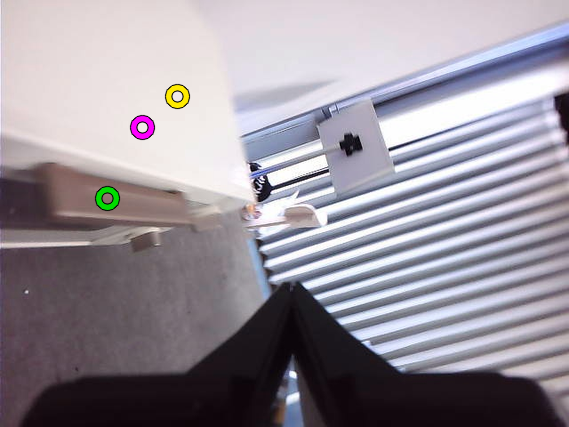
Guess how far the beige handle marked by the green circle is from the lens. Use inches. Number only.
8.6
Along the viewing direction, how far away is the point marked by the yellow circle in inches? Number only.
12.3
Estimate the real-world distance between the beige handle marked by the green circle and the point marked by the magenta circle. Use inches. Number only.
2.2
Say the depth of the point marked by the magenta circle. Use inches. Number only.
9.8
